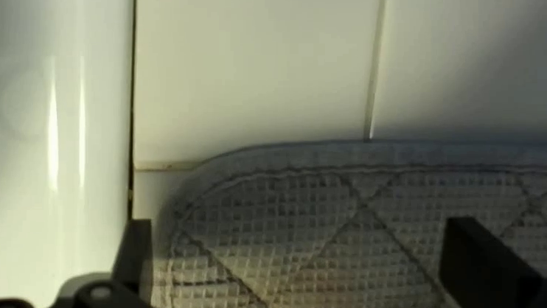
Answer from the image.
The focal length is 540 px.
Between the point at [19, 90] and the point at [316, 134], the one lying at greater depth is the point at [316, 134].
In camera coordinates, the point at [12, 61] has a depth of sixteen centimetres.
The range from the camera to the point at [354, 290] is nineteen centimetres.
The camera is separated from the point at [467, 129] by twenty-one centimetres.
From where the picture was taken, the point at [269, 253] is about eighteen centimetres away.
